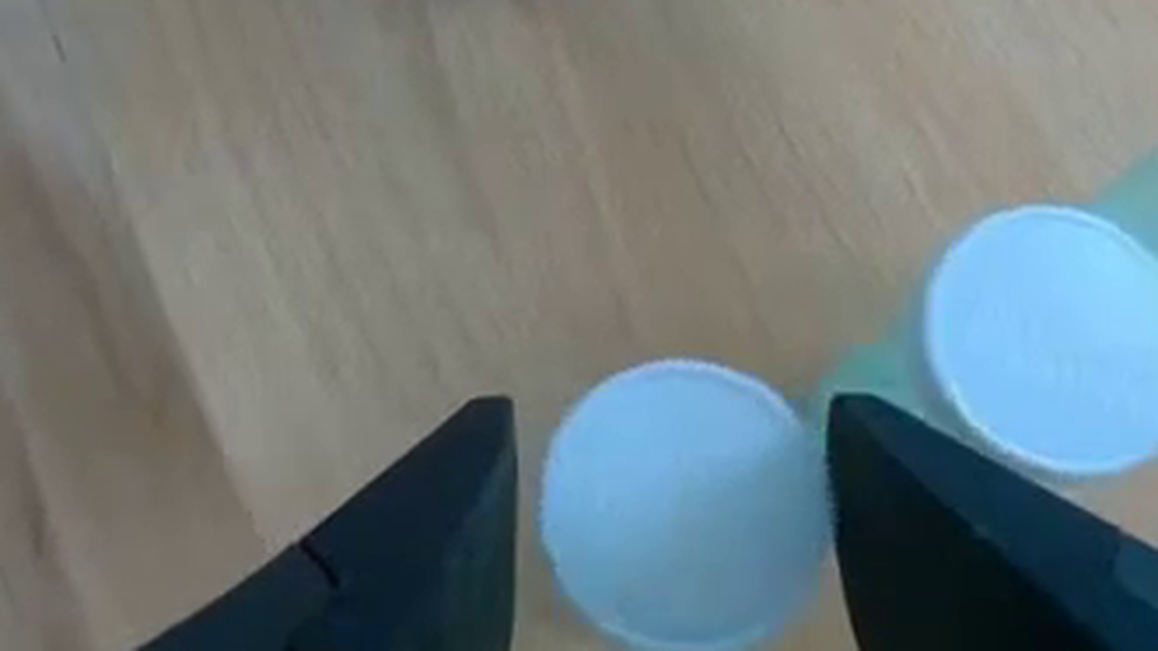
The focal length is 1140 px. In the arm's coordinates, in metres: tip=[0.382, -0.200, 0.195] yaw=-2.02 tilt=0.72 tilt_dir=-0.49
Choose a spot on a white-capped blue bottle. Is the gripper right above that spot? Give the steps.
White-capped blue bottle: at (673, 505)
Where the gripper would land: (693, 438)
Error right in the image ≈ -0.003 m
Error up in the image ≈ -0.007 m
Image right, in the arm's axes = (cos(yaw), sin(yaw)) = (cos(-2.02), sin(-2.02)) = (-0.434, -0.901)
Image up, in the arm's axes = (-sin(yaw), cos(yaw)) = (0.901, -0.434)
Move = error right × image right + error up × image up = -0.003 × (-0.434, -0.901) + (-0.007) × (0.901, -0.434) = (-0.005, 0.006) m
Target = tip + move = (0.382, -0.200) + (-0.005, 0.006) = (0.377, -0.194) m
Distance to move = √((-0.005)² + 0.006²) = 0.008 m
Lined up (within 0.02 m)? 0.008 < 0.02, so yes
